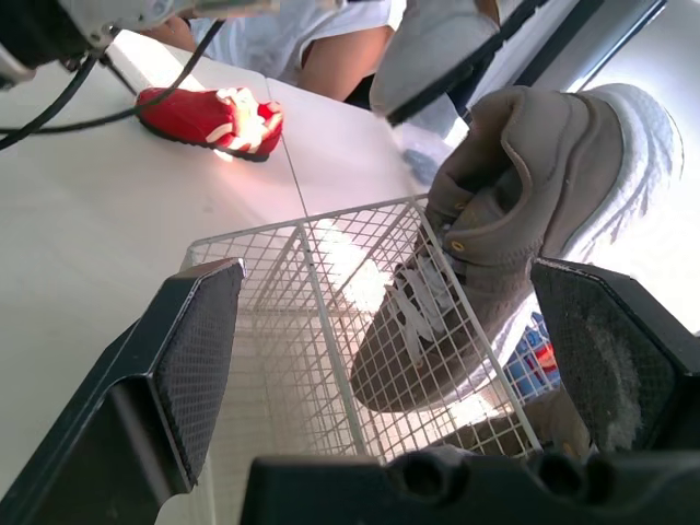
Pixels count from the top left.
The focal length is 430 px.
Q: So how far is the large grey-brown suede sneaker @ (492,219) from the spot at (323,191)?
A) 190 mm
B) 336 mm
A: B
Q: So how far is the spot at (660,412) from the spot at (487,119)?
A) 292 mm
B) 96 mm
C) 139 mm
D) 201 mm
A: D
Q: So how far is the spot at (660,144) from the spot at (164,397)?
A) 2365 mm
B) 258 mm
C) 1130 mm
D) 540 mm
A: B
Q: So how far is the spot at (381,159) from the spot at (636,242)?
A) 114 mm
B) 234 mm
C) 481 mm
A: C
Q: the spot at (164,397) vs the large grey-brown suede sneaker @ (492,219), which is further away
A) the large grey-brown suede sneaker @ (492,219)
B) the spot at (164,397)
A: A
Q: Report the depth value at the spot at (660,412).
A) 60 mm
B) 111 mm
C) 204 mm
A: A
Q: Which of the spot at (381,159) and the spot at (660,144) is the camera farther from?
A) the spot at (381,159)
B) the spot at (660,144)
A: A
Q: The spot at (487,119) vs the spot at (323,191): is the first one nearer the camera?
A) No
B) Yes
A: B
